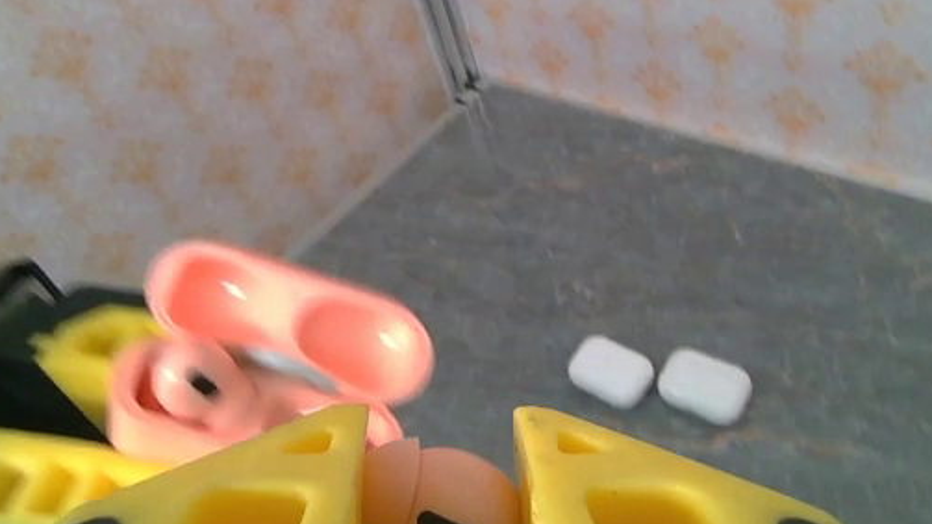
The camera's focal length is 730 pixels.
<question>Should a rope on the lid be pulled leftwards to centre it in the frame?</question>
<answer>no</answer>
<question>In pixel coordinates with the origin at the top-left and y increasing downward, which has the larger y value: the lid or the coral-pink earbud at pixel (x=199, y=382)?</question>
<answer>the coral-pink earbud</answer>
